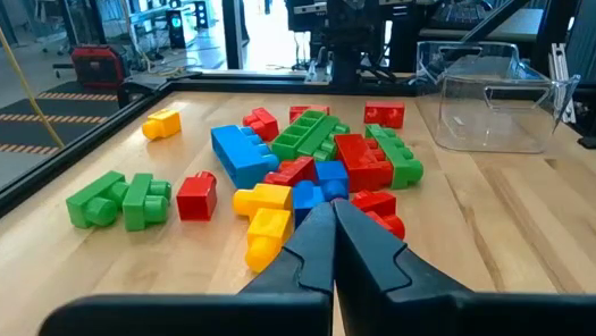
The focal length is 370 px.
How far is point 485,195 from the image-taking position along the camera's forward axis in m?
0.420

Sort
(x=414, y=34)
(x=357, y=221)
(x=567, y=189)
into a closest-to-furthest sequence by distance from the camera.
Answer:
(x=357, y=221), (x=567, y=189), (x=414, y=34)

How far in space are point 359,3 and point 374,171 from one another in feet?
0.818

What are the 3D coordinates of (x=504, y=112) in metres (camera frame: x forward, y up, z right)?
(0.493, 0.074, 0.278)

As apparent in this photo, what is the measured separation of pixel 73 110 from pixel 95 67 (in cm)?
71.9

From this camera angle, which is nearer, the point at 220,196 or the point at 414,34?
the point at 220,196

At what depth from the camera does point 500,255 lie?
13.18 inches

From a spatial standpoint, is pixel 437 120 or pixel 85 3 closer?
pixel 437 120

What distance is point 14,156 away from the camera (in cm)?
245.2

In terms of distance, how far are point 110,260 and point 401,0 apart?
50.6 centimetres

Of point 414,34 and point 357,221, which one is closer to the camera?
point 357,221

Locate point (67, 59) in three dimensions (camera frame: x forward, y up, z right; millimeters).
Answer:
(4480, 1345, -2859)

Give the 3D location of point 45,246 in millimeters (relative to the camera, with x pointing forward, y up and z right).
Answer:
(356, -77, -246)

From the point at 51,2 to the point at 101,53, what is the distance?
1.340 metres

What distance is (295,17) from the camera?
539mm

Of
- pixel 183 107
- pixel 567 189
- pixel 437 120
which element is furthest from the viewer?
pixel 183 107

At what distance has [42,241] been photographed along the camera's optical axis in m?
0.362

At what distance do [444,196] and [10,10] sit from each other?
588.1 cm

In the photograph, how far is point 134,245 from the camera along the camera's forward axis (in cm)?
35.5

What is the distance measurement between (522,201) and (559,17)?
41.9 cm

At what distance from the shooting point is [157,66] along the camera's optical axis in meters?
4.160

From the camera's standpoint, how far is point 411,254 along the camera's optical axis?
73 mm

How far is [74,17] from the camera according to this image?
394.5 centimetres
